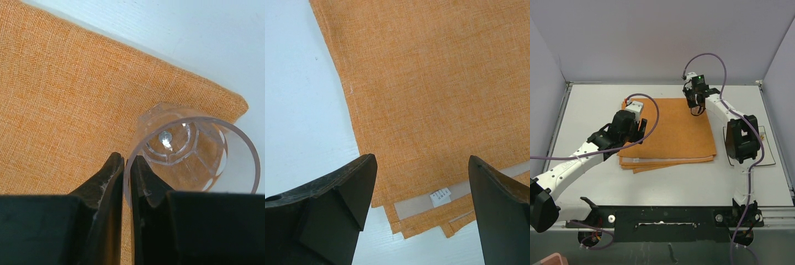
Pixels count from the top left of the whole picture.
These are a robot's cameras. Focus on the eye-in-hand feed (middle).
How far to go forward till I'm level with the orange cloth seen at (470, 82)? Roughly is fine.
17 centimeters in the pointing direction.
Right or left: which way to slide the gripper toward the small white label seen at (441, 197)?
From what I can see, right.
If you want to line up with the orange cloth seen at (470, 82), is it a left or a right move?
I'd say right.
Can you tell how far the small white label seen at (441, 197) is from the camera? Roughly is fine.
Its depth is about 30 centimeters.
